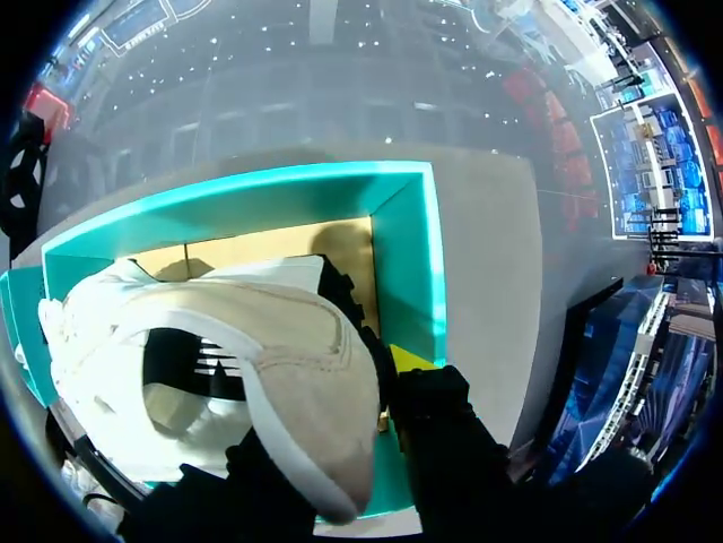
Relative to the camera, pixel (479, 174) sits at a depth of 285 mm.
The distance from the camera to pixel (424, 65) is 262 mm.
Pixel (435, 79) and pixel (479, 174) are 157 mm apart.
